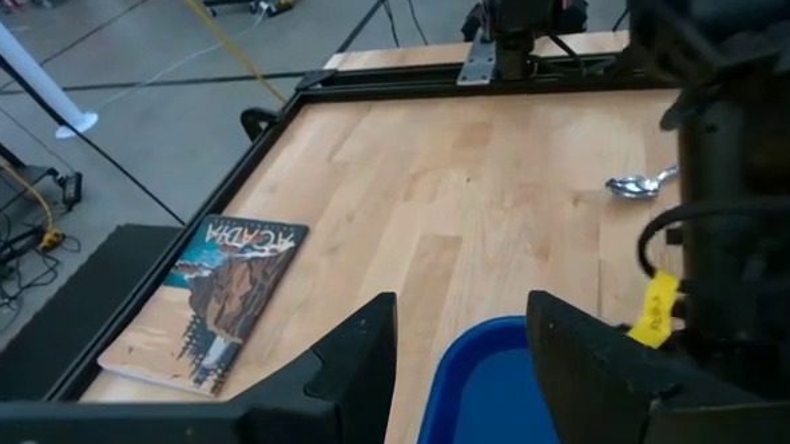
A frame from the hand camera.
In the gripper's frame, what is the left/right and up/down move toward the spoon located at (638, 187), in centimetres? 21.7 right / 4.8 down
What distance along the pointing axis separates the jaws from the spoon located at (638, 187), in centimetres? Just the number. 35.4
